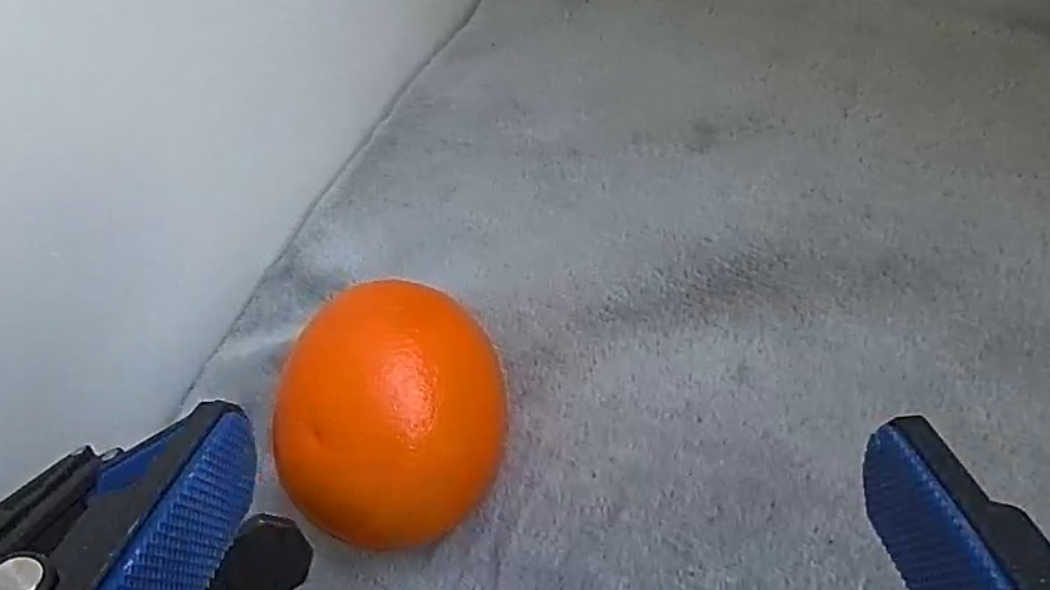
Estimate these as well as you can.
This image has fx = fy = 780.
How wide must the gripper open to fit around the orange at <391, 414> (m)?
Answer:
Approximately 0.061 m.
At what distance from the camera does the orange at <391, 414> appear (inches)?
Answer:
Approximately 7.0 in.
